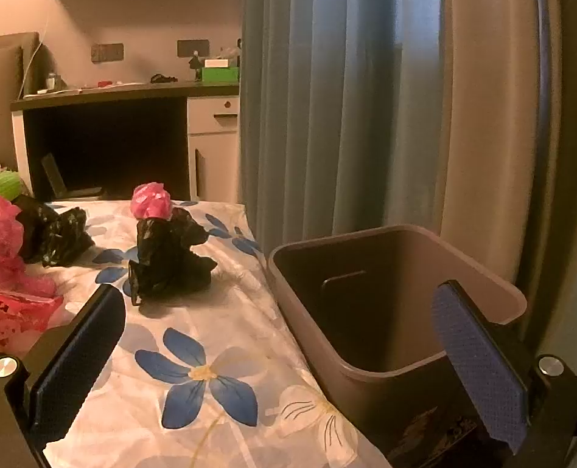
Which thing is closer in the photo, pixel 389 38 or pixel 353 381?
pixel 353 381

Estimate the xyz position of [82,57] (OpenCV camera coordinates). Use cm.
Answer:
(-103.7, -85.7, 152.2)

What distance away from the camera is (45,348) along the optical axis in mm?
73

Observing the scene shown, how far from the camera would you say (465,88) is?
1.549 feet

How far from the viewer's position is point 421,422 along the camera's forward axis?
1.198 ft

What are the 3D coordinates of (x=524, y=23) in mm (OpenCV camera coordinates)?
(279, -231, 319)

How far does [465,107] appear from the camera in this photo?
0.483 metres

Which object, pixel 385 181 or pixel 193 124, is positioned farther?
pixel 193 124

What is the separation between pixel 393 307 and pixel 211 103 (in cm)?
110.5

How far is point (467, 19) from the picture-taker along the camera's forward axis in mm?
432

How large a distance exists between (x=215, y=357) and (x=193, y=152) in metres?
1.233

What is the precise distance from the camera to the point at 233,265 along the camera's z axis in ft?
1.495

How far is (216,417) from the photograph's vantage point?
249 millimetres

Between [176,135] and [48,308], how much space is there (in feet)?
4.349

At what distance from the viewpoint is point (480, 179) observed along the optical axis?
481mm

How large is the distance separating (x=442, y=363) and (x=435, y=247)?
221mm

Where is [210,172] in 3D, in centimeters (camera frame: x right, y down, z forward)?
(-31.4, -24.5, 147.3)

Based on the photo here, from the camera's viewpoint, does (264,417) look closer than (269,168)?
Yes

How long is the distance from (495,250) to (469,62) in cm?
26.7

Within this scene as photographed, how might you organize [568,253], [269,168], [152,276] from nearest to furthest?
[152,276]
[568,253]
[269,168]

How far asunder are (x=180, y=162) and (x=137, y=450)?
1.393 m

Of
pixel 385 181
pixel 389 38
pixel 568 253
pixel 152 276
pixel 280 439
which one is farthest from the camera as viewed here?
pixel 385 181

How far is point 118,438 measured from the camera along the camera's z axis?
210mm
